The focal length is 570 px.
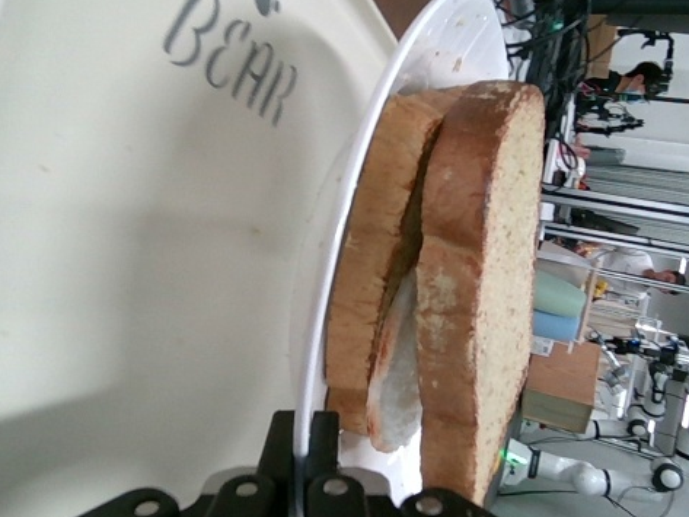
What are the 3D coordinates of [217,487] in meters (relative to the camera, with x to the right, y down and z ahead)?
(-0.028, 0.050, 0.125)

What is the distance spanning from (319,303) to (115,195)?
3.20 inches

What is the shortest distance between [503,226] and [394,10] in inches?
9.91

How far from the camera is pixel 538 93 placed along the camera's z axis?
0.593 ft

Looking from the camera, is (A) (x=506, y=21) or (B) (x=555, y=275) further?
(B) (x=555, y=275)

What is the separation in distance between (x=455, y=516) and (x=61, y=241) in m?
0.12

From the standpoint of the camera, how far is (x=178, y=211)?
0.670 feet

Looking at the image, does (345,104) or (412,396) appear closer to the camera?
(412,396)

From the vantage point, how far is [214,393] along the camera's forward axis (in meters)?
0.25

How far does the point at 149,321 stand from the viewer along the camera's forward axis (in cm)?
20.1

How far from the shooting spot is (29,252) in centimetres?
15.0

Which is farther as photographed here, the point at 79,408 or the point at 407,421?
the point at 407,421

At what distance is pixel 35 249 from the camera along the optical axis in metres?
0.15

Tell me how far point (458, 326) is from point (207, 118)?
12.1 cm

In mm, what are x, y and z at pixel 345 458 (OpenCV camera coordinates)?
(0, 62, 178)

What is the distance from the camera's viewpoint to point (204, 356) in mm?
238

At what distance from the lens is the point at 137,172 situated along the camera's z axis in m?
0.18

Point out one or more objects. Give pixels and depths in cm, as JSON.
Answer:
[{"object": "plate", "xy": [449, 29], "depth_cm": 17.8}]
